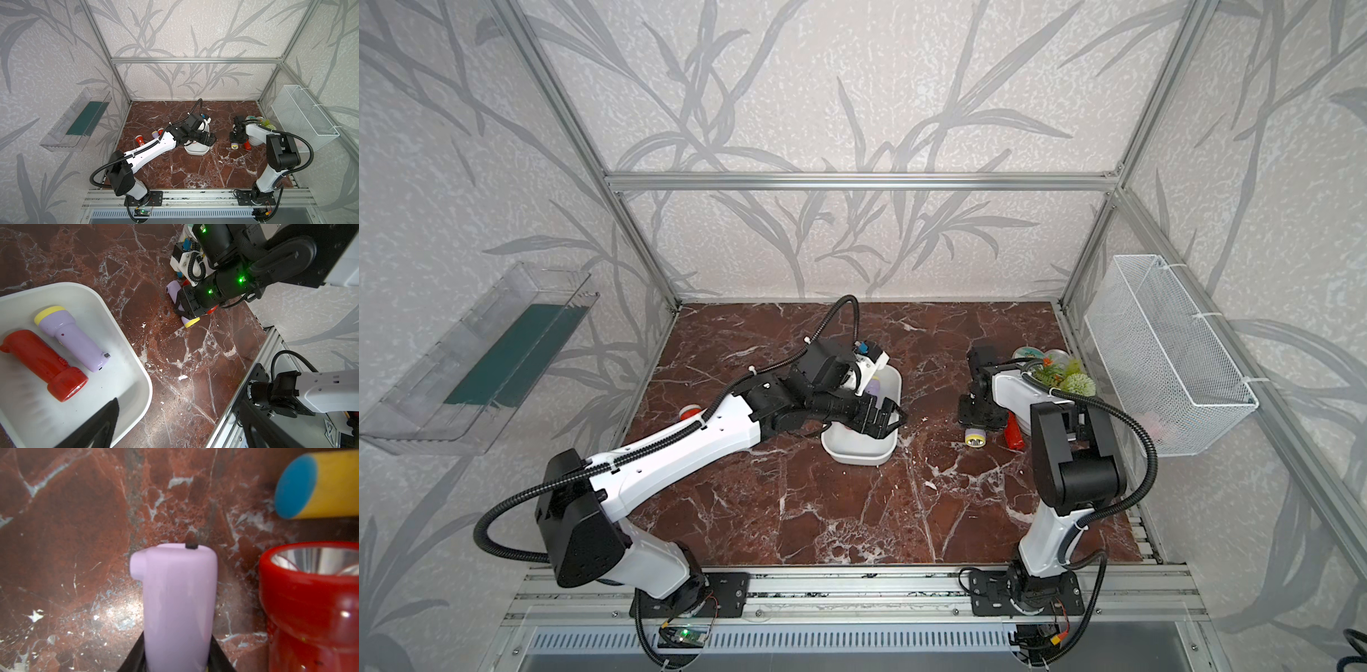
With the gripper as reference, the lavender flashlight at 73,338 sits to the left.
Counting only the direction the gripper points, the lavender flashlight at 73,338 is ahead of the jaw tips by 126 mm.
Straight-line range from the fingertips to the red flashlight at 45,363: 227 mm.
